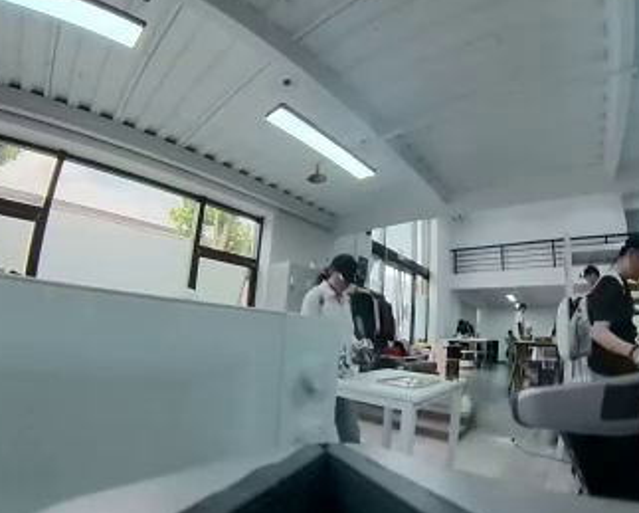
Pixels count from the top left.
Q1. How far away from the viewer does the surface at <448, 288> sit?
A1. 490cm

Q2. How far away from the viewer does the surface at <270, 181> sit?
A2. 399cm

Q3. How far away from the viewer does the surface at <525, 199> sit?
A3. 317cm

